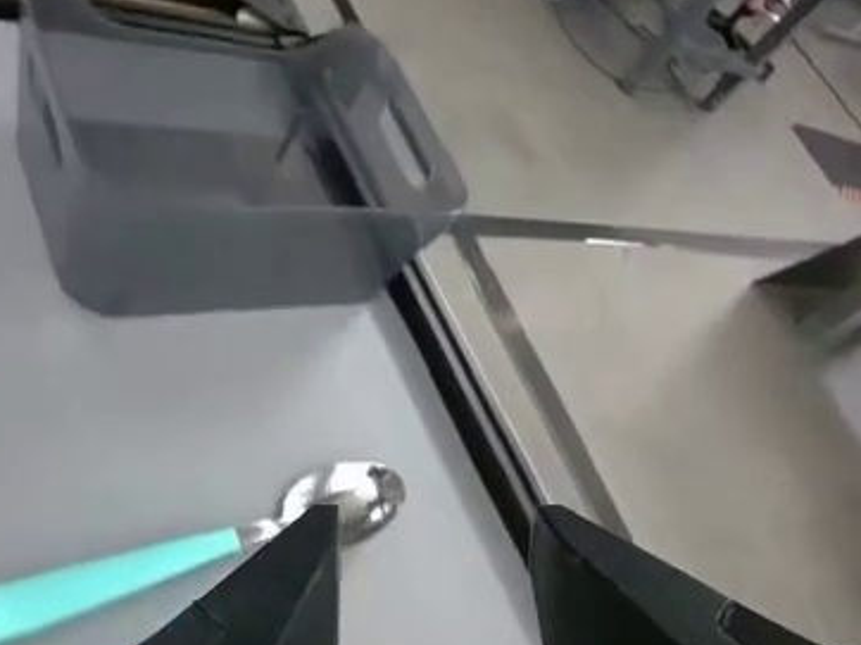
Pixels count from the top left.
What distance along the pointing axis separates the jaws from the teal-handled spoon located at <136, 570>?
around 0.154 metres
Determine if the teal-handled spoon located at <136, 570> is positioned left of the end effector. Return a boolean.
true
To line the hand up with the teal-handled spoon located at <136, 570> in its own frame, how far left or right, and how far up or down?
left: 0.102 metres, down: 0.100 metres
